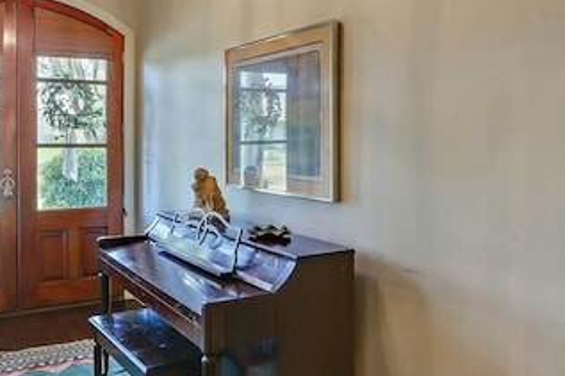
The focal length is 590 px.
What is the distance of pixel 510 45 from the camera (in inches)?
71.7

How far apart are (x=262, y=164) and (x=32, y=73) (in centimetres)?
242

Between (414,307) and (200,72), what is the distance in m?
2.24

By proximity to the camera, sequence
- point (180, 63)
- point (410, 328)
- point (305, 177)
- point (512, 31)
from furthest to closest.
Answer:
point (180, 63) → point (305, 177) → point (410, 328) → point (512, 31)

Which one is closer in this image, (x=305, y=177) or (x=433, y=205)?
(x=433, y=205)

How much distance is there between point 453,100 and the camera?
202cm

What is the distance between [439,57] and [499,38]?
0.83ft

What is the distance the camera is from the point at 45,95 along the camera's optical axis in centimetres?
455

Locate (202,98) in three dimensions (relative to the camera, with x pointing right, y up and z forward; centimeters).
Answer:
(-53, 59, 380)

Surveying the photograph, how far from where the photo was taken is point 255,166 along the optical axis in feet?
10.3

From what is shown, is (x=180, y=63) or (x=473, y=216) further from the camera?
(x=180, y=63)

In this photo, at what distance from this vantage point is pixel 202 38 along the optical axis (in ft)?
12.3

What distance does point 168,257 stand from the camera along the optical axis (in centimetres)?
297

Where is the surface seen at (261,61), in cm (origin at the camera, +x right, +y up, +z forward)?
(-11, 67, 305)

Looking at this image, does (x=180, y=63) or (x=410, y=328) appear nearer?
(x=410, y=328)

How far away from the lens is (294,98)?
279cm

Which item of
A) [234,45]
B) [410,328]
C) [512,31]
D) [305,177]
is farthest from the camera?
[234,45]

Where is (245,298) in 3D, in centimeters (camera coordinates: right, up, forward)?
(-14, -40, 219)

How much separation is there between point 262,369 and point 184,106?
7.27 ft

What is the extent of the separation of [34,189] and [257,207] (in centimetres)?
223

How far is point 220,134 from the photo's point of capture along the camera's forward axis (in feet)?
11.7

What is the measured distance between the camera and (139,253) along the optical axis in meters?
3.08

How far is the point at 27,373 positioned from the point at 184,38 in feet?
7.61
